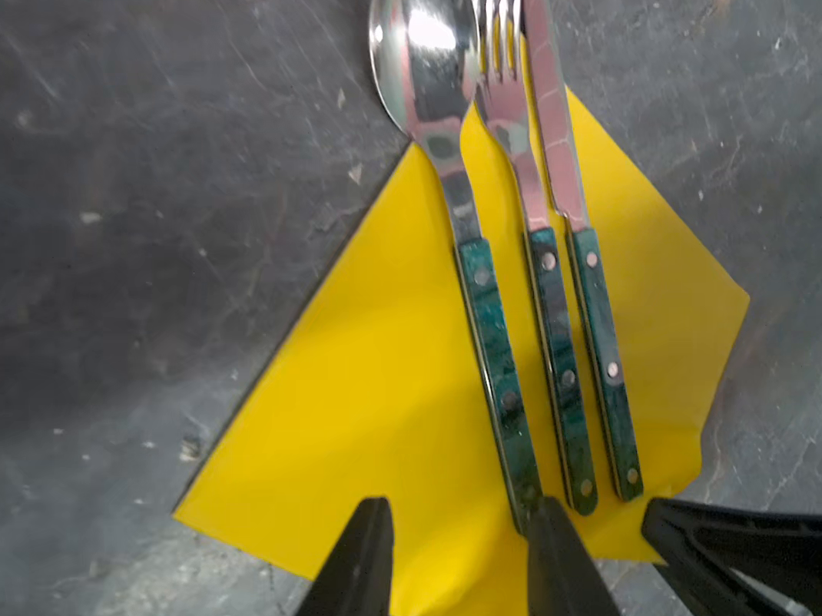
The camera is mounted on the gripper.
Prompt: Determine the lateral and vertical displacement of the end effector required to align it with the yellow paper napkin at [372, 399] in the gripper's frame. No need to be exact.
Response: Left: 3 cm; down: 4 cm

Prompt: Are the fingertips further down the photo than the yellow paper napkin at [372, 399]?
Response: Yes

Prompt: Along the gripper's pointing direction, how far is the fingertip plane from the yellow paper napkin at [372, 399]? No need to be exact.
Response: ~8 cm

